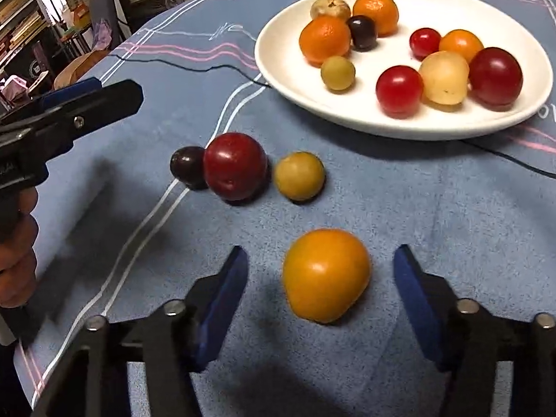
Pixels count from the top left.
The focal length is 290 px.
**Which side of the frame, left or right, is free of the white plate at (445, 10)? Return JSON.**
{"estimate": "left"}

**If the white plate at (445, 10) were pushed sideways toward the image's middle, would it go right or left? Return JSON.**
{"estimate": "left"}

